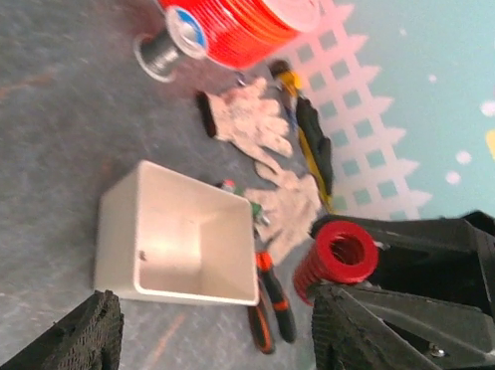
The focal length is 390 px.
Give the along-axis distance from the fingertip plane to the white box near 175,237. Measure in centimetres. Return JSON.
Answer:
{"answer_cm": 28.3}
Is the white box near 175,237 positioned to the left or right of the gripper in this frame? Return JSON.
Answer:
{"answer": "left"}
